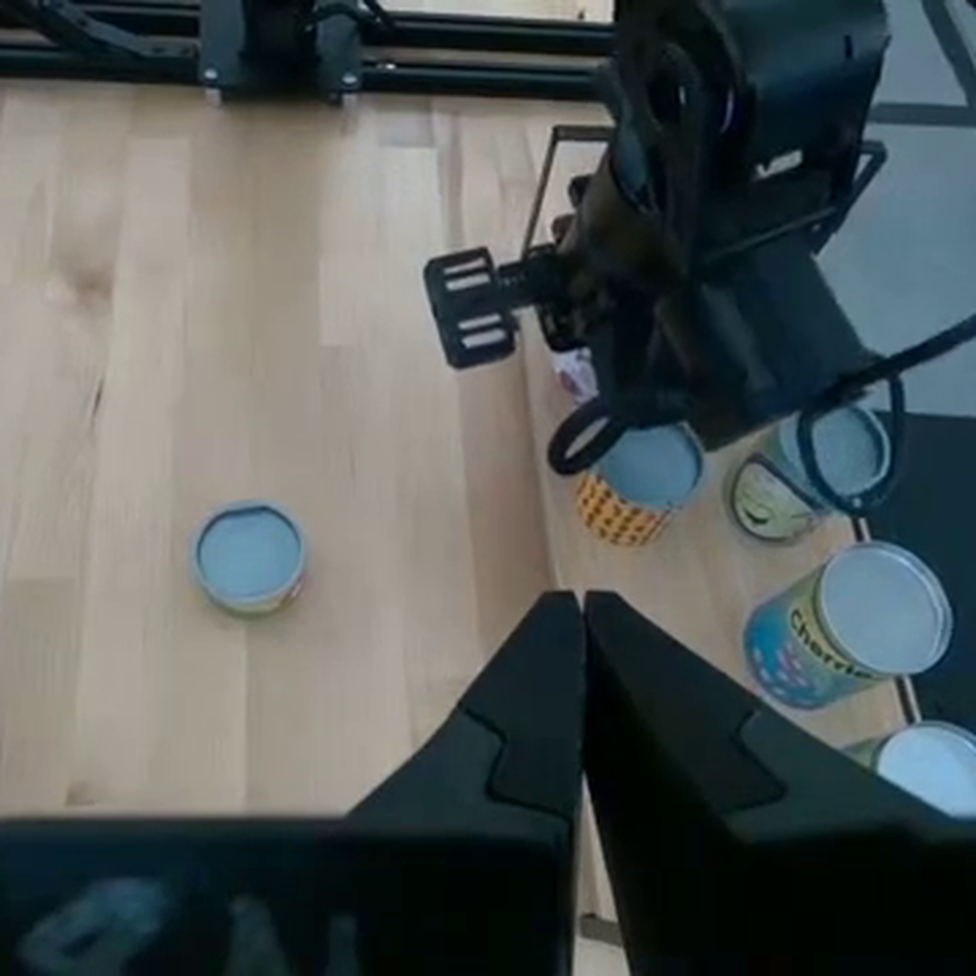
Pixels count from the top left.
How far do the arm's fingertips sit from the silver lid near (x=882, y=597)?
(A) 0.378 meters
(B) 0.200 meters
(A)
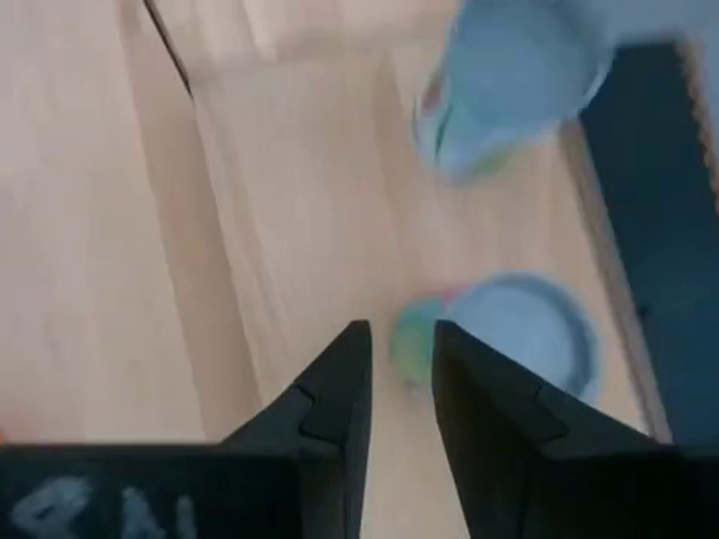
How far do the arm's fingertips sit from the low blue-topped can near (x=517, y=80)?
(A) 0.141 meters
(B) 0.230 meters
(A)
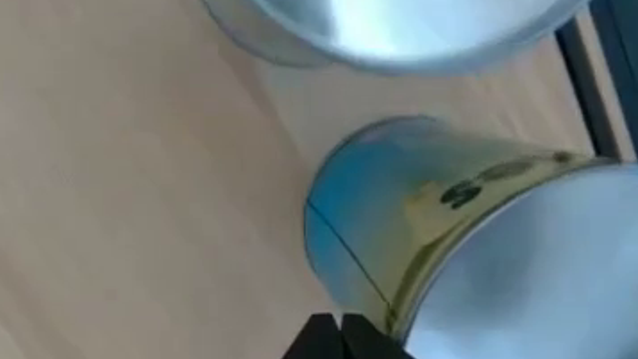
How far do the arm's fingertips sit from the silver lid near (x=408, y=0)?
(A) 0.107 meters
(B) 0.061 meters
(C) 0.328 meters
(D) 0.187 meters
(B)
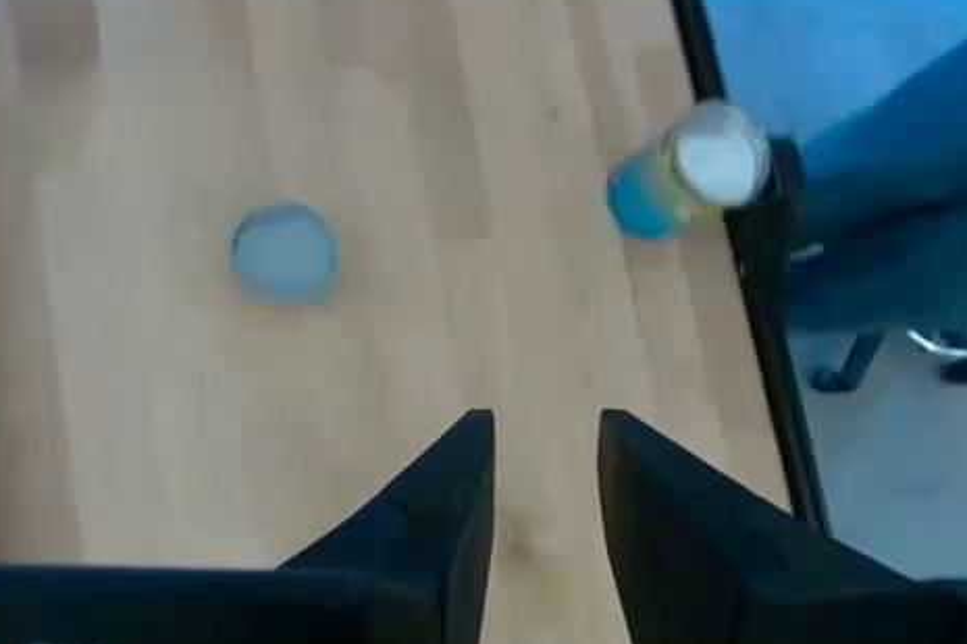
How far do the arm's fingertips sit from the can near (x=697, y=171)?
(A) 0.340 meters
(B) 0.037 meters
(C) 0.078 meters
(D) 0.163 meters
(A)
